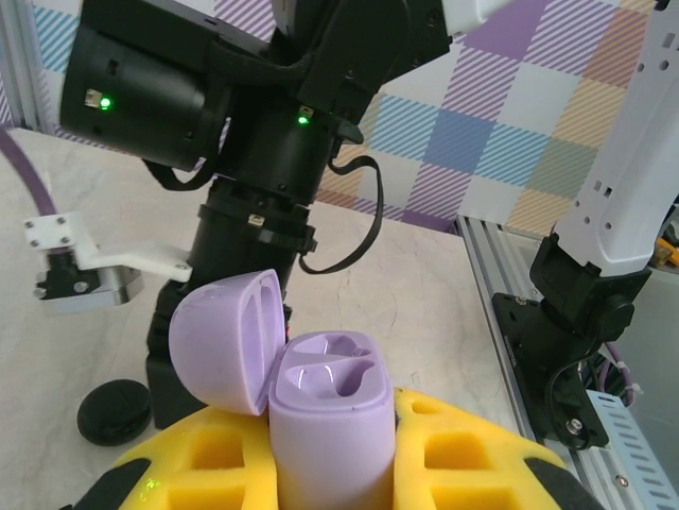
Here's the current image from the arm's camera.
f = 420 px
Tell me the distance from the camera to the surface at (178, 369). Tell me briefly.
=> 2.6 inches or so.
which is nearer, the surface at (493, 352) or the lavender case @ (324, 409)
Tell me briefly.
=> Going with the lavender case @ (324, 409).
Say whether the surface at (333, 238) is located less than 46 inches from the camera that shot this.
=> yes
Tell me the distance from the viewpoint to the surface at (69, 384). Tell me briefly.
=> Depth: 12.6 inches.
